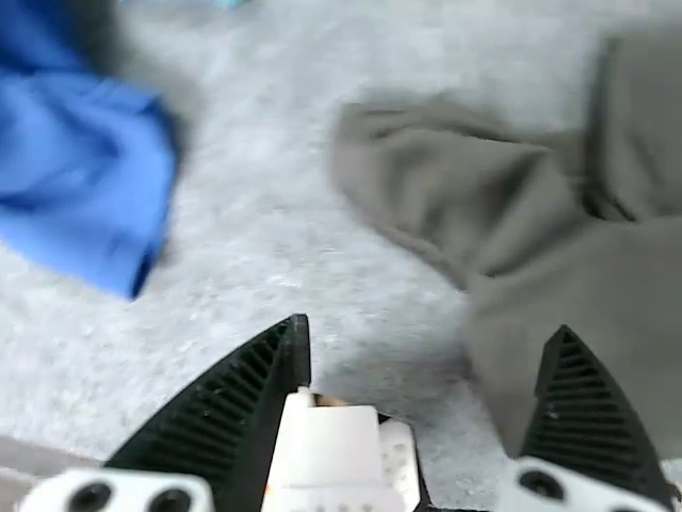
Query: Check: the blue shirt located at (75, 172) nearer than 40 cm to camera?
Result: yes
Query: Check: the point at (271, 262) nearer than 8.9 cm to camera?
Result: no
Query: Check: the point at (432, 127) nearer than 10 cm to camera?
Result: no
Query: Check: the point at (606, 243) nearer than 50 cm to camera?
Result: yes
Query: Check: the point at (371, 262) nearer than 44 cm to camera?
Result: yes
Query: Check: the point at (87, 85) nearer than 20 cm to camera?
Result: yes
